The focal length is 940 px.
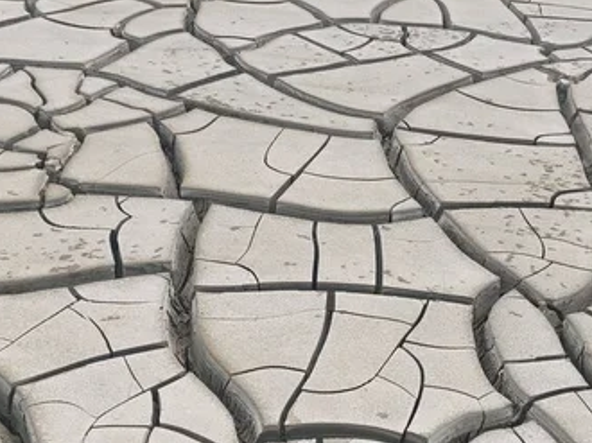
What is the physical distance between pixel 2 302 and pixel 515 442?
44.6 inches

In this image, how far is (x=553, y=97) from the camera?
3199 millimetres

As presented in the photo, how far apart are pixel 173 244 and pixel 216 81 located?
103cm

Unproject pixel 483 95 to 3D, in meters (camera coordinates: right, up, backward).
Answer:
(0.64, 0.43, -3.18)

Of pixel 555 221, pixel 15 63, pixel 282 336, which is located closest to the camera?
pixel 282 336

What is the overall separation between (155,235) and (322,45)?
143 cm

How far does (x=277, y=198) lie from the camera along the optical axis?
8.19ft

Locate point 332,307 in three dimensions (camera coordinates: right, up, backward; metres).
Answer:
(0.08, -0.19, -2.09)

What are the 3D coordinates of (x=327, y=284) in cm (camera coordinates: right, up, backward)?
(7, -15, -217)

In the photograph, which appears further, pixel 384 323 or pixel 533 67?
pixel 533 67

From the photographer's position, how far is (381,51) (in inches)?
137

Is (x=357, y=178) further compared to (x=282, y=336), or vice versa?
(x=357, y=178)

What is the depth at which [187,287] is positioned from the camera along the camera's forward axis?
2.18 meters

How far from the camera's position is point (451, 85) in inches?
127

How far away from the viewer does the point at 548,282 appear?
2188 millimetres

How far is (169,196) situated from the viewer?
2.52 m

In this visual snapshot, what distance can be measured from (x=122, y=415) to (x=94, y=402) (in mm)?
68

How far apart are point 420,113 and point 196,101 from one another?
71 cm

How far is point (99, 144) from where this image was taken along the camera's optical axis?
274cm

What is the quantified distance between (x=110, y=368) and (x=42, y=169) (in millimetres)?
899

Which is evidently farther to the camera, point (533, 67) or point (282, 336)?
point (533, 67)

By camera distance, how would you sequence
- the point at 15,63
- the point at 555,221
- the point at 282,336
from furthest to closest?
the point at 15,63 → the point at 555,221 → the point at 282,336

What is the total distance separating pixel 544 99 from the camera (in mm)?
3181
